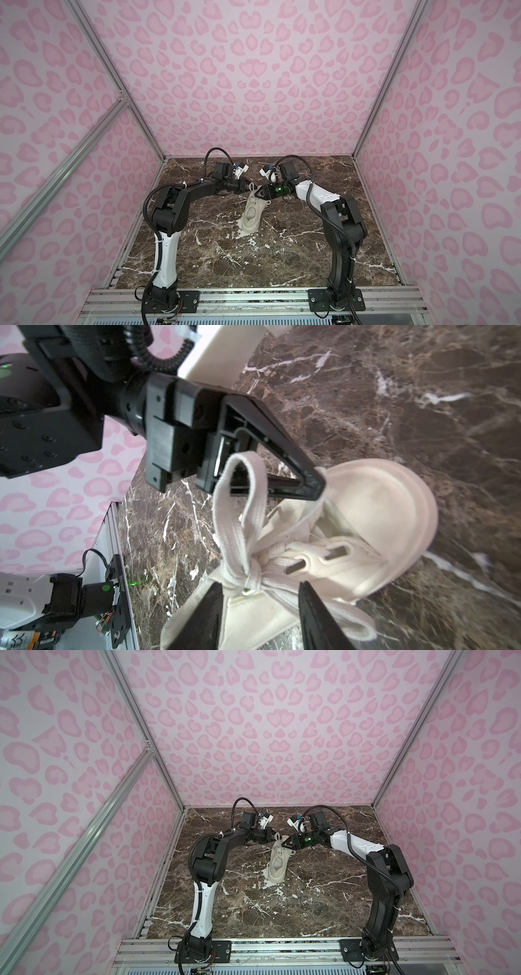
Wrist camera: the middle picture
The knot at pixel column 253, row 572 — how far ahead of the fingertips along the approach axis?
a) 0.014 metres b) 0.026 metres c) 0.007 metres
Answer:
b)
